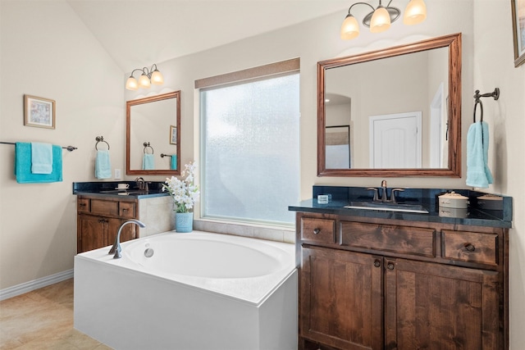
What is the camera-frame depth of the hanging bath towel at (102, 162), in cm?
320.0
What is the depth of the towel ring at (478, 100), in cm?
142.5
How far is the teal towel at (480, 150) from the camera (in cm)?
144.5
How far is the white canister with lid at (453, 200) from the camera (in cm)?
158.0
